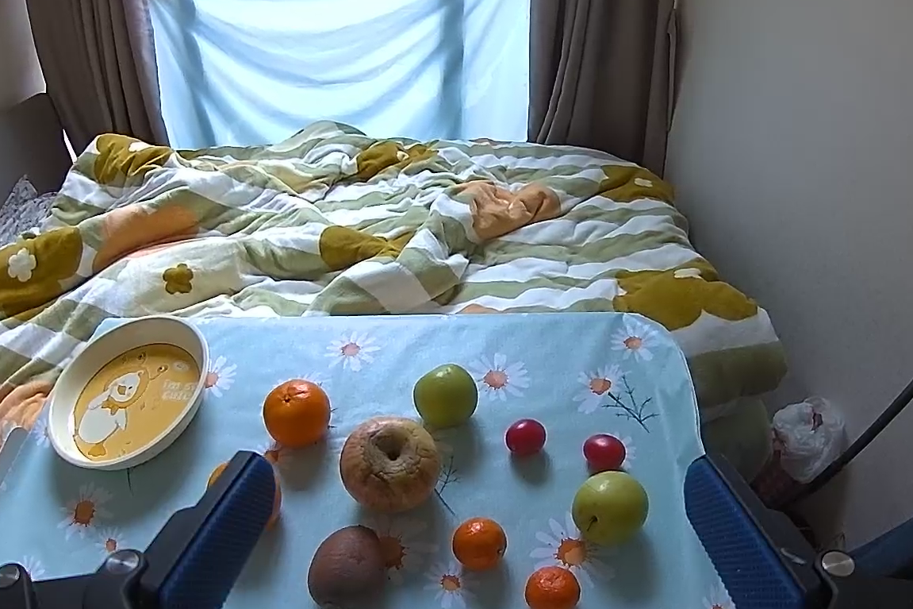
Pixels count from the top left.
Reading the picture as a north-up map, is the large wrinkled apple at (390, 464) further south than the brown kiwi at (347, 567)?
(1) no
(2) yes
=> 1
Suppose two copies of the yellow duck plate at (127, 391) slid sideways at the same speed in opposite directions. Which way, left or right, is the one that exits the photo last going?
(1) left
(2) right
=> 2
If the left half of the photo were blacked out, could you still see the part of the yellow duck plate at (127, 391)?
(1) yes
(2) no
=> 2
